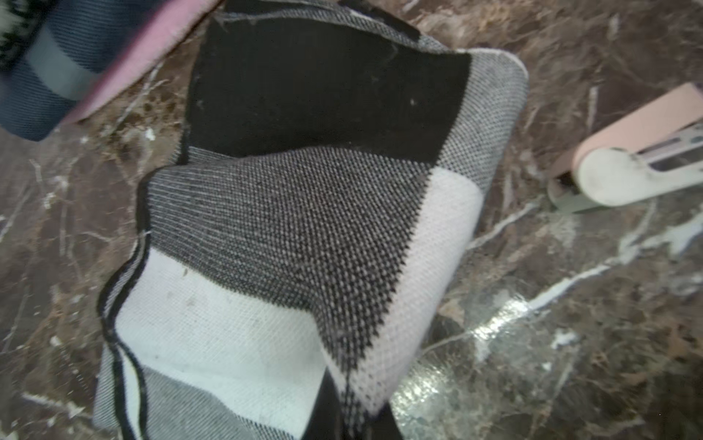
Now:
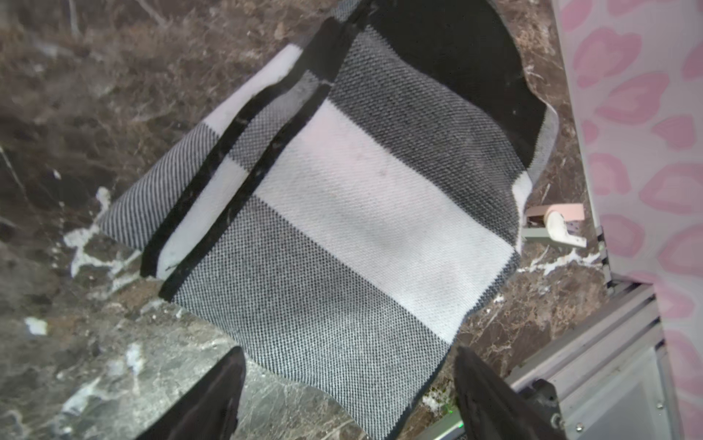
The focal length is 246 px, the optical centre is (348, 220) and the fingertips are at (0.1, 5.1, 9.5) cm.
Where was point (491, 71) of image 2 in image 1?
[335, 85]
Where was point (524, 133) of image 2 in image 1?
[436, 115]
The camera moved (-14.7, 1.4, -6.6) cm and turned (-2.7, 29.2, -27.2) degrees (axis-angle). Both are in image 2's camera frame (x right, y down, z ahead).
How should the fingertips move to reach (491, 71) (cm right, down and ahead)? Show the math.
Match in image 1: (335, 85)
Lens distortion: small
Without the rotation = (335, 85) rotated by (2.7, -29.2, 27.2) degrees = (278, 34)
Disparity in x = 278 - 491 = -213 px
Pixels from centre = 278 - 348 = -70 px
Depth = (focal length * move right - pixels from centre * move ahead) / disparity = (246 * (-14.7) - (-70) * (-6.6)) / (-213) = (-3616.2 - 462) / (-213) = -4078.2 / (-213) = 19.1 cm
Right of the camera ~ 11.1 cm
Down from the camera ~ -10.8 cm
Offset = (right, down, depth) - fingertips = (11.1, -10.8, 19.1) - (0.1, 5.1, 9.5) = (11.0, -15.9, 9.6) cm
Between the fingers? no
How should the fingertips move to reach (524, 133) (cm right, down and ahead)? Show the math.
Match in image 1: (436, 115)
Lens distortion: small
Without the rotation = (436, 115) rotated by (2.7, -29.2, 27.2) degrees = (350, 131)
Disparity in x = 350 - 524 = -174 px
Pixels from centre = 350 - 348 = 2 px
Depth = (focal length * move right - pixels from centre * move ahead) / disparity = (246 * (-14.7) - 2 * (-6.6)) / (-174) = (-3616.2 - (-13.2)) / (-174) = -3603 / (-174) = 20.7 cm
Right of the camera ~ 14.8 cm
Down from the camera ~ -6.9 cm
Offset = (right, down, depth) - fingertips = (14.8, -6.9, 20.7) - (0.1, 5.1, 9.5) = (14.7, -12.0, 11.2) cm
Between the fingers? no
